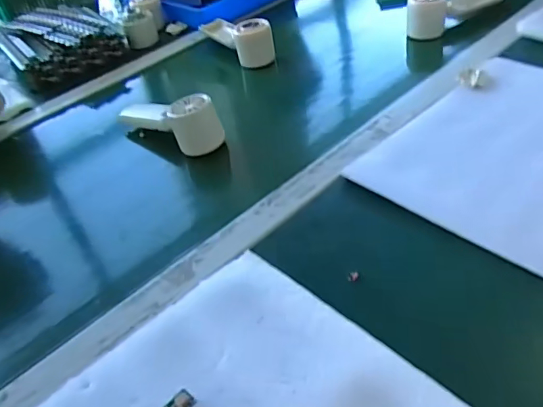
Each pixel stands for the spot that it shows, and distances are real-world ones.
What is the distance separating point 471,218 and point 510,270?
62mm

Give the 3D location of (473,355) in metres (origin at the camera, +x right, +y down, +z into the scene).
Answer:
(0.138, 0.104, 0.334)

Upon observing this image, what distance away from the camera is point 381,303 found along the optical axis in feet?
1.226

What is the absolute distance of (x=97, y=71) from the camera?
2.691 ft

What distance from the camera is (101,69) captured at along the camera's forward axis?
82.6cm

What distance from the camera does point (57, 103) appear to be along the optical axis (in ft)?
2.619

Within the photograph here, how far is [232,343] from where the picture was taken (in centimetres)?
35.5

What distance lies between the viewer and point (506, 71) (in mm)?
606

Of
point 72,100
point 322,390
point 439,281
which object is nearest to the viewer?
point 322,390

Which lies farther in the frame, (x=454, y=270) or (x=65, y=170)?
(x=65, y=170)

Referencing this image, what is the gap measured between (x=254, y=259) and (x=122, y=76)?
1.881 feet

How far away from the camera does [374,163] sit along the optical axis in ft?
1.685

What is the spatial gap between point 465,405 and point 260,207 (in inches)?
10.71

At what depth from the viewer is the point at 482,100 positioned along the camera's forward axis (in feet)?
1.892

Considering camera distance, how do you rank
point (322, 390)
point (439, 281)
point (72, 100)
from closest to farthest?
point (322, 390), point (439, 281), point (72, 100)

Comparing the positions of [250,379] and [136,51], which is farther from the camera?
[136,51]

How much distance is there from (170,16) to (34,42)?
234 mm

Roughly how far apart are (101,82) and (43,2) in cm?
167.6

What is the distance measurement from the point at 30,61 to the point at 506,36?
706 millimetres

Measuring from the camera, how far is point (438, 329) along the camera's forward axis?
13.85 inches

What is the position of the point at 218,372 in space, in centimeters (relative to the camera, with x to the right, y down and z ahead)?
(-3.6, 11.5, 33.7)

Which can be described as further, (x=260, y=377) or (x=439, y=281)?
(x=439, y=281)

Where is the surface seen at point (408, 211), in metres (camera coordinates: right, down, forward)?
(0.129, 0.008, 0.463)
